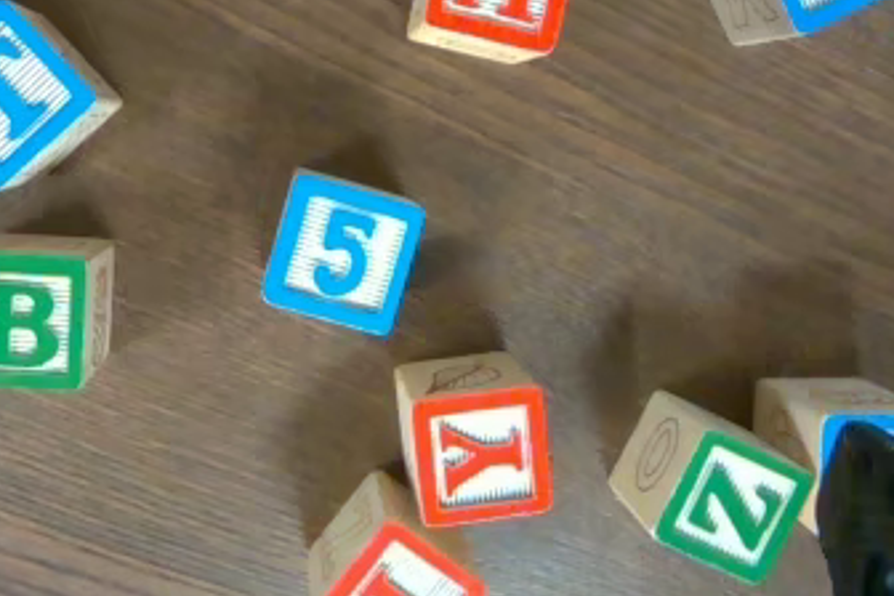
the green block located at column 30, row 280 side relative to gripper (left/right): left
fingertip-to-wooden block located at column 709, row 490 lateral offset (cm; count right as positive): 9
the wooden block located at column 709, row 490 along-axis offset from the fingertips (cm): 8
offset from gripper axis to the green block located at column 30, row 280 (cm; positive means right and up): -7, -3
